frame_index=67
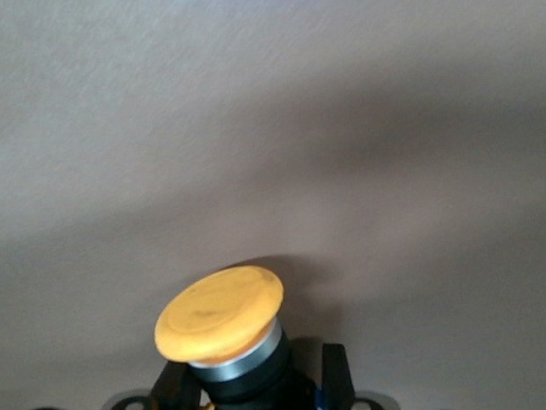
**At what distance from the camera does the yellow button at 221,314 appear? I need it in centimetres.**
Looks like 13.6 cm.

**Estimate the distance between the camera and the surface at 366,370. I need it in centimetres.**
Estimated at 16.9 cm.

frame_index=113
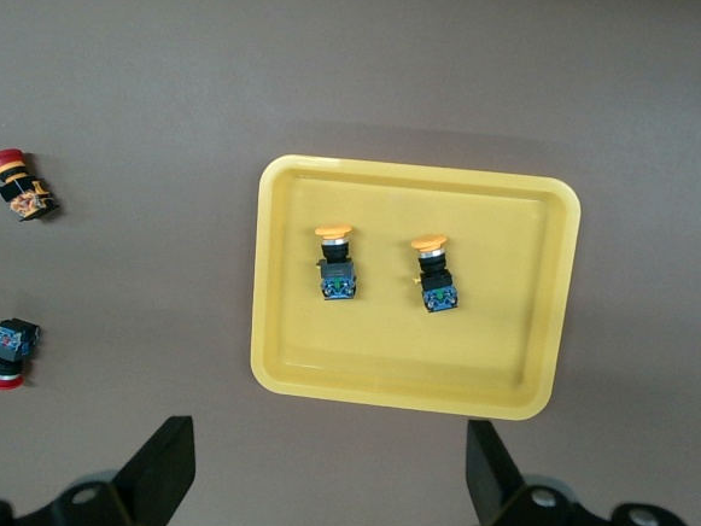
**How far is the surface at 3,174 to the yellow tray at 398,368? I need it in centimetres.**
I get 48.8 cm.

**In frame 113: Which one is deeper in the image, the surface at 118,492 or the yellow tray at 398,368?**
The yellow tray at 398,368 lies farther out.

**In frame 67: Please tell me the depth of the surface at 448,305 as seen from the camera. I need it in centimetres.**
Close to 15.8 cm.

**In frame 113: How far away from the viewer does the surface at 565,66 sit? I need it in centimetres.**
I'd say 46.8 cm.

